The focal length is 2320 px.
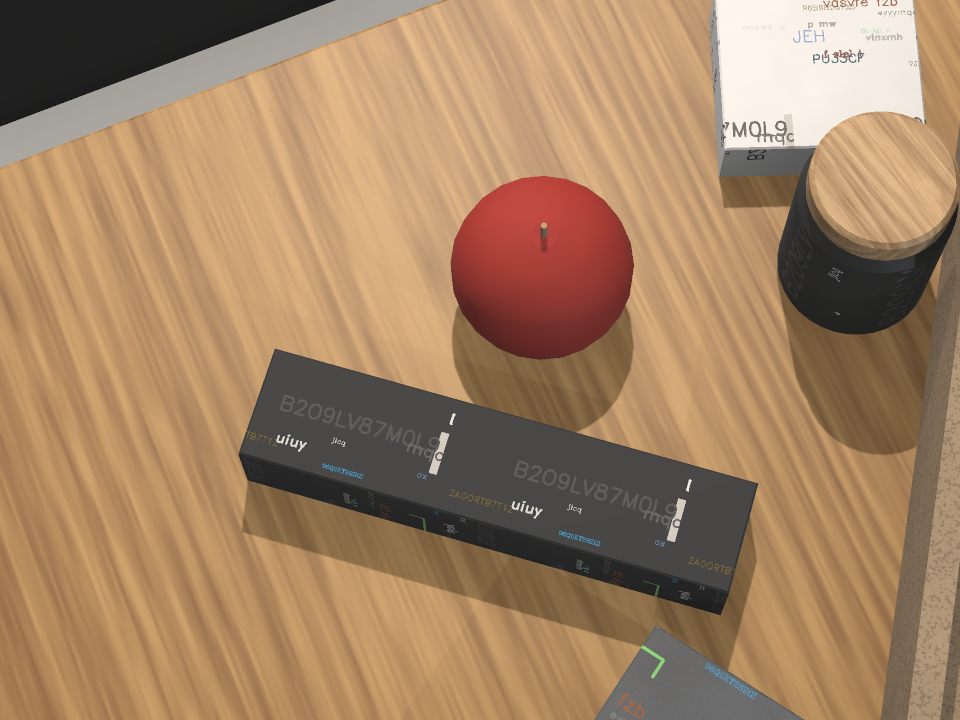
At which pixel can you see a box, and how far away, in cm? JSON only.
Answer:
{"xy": [498, 481], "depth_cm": 91.5}

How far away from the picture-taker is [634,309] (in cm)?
97.9

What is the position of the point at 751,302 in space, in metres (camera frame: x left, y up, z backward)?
(-0.115, 0.024, -0.980)

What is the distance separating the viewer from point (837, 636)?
0.93 m

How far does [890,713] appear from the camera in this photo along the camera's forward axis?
89.4 centimetres

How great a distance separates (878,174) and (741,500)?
137mm

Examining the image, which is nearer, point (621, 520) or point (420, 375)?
point (621, 520)

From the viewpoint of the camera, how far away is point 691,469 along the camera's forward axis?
36.06 inches

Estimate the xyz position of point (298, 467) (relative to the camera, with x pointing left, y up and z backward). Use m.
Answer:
(0.072, -0.042, -0.918)

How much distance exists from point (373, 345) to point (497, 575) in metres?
0.11

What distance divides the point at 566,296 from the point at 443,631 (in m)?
0.14

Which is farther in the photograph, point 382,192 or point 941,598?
point 382,192

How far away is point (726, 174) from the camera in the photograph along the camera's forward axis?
3.268 feet

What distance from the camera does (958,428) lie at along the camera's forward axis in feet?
2.89

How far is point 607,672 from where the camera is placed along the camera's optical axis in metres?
0.93

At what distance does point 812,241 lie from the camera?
909 millimetres

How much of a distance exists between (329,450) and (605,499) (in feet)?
0.36
